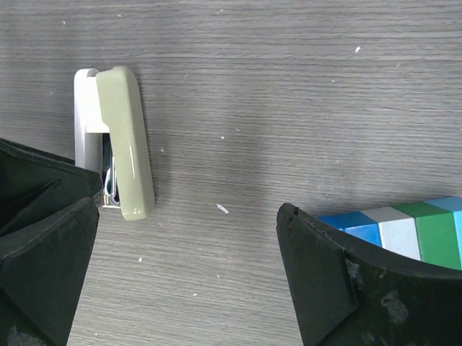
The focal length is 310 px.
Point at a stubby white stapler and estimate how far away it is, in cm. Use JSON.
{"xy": [112, 154], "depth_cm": 21.4}
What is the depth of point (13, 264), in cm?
8.1
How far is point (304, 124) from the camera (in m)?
0.210
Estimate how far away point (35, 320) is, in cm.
9.2
